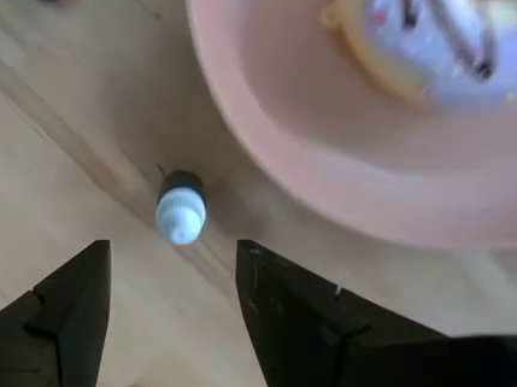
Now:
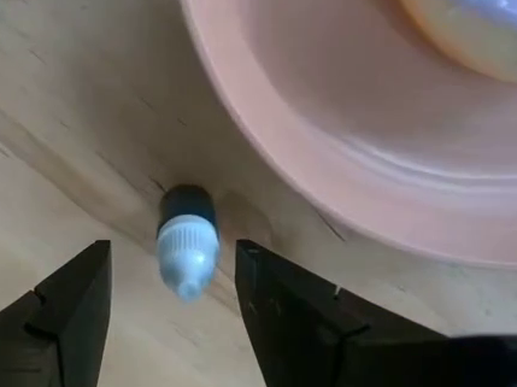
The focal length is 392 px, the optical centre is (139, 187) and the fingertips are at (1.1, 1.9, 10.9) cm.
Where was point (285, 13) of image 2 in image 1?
[266, 45]
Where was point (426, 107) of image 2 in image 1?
[369, 124]
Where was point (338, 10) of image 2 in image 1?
[303, 45]
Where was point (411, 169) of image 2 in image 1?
[361, 169]
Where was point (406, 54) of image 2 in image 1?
[353, 82]
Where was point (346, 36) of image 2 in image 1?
[309, 65]
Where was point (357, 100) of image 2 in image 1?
[320, 115]
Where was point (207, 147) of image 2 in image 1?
[202, 142]
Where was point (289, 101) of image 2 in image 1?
[271, 116]
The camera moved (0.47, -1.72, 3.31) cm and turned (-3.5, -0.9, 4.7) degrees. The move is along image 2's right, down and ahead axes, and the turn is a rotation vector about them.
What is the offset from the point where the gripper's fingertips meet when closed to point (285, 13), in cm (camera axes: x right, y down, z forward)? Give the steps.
In image 1: (266, 45)
Lens distortion: small
With the camera's turn undone = (266, 45) rotated by (3.5, 0.9, -4.7) degrees = (263, 6)
Shift in x = 263 - 285 = -22 px
Pixels from centre = 263 - 139 = 124 px
Depth = (focal length * move right - pixels from centre * move ahead) / shift = (392 * 0.47 - 124 * 3.31) / (-22) = (184.24 - 410.44) / (-22) = -226.2 / (-22) = 10.3 cm
Right of the camera = (x - centre x) * depth / focal length = (285 - 139) * 10.3 / 392 = 3.8 cm
Down from the camera = (y - centre y) * depth / focal length = (13 - 187) * 10.3 / 392 = -4.6 cm
From the fingertips = (right, down, depth) - fingertips = (3.8, -4.6, 10.3) - (1.1, 1.9, 10.9) = (2.7, -6.5, -0.6) cm
Would the fingertips close on that exact spot? no
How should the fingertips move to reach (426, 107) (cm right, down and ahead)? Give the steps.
In image 1: (369, 124)
Lens distortion: small
With the camera's turn undone = (369, 124) rotated by (3.5, 0.9, -4.7) degrees = (373, 79)
Shift in x = 373 - 426 = -53 px
Pixels from centre = 373 - 139 = 234 px
Depth = (focal length * move right - pixels from centre * move ahead) / shift = (392 * 0.47 - 234 * 3.31) / (-53) = (184.24 - 774.54) / (-53) = -590.3 / (-53) = 11.1 cm
Right of the camera = (x - centre x) * depth / focal length = (426 - 139) * 11.1 / 392 = 8.1 cm
Down from the camera = (y - centre y) * depth / focal length = (107 - 187) * 11.1 / 392 = -2.3 cm
From the fingertips = (right, down, depth) - fingertips = (8.1, -2.3, 11.1) - (1.1, 1.9, 10.9) = (7.0, -4.2, 0.2) cm
Would the fingertips close on that exact spot? no
